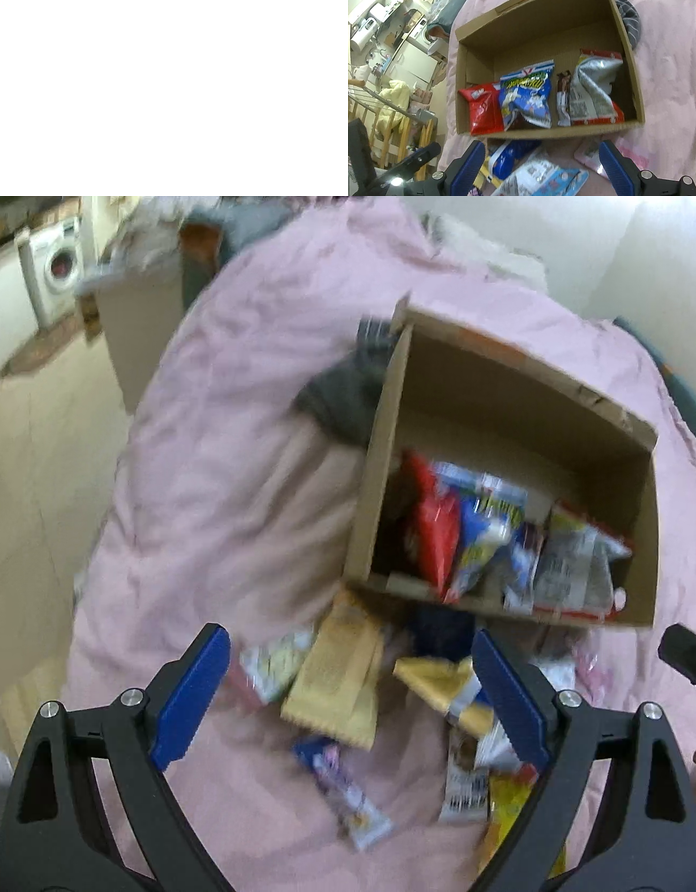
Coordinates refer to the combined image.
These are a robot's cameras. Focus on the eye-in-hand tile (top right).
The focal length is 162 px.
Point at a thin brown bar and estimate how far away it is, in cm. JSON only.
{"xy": [563, 97], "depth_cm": 25.0}
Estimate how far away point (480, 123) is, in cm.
24.4
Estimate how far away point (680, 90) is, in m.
0.176
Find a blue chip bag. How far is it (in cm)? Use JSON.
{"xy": [526, 94], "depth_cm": 24.9}
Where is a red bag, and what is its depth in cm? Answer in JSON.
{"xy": [482, 105], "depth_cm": 25.5}
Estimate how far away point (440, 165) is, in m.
0.348
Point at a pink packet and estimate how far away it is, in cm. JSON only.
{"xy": [589, 154], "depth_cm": 21.3}
